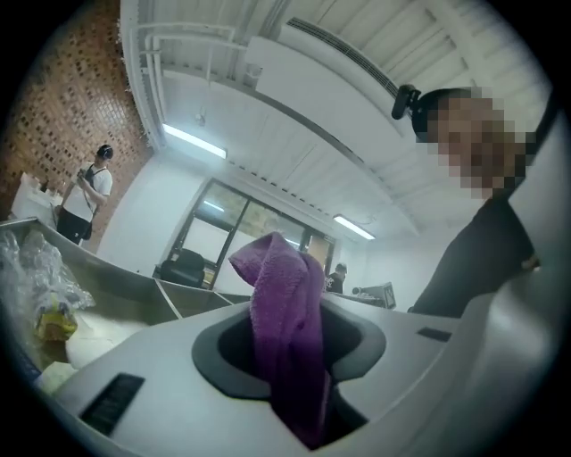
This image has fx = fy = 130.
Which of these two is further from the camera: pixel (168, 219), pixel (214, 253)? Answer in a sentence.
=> Pixel (214, 253) is the more distant one.
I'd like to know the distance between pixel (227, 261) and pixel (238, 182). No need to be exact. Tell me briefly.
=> Somewhere around 163 cm.
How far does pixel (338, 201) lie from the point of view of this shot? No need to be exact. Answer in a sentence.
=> It's about 257 cm away.
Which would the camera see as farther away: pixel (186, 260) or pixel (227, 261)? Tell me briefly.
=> Farther: pixel (227, 261)
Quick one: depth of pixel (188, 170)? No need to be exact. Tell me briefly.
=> Maybe 215 cm.
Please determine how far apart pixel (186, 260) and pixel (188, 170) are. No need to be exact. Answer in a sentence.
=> I'd say 200 cm.
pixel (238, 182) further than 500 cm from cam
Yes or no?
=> no
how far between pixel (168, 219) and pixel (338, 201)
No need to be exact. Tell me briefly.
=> Approximately 318 cm.
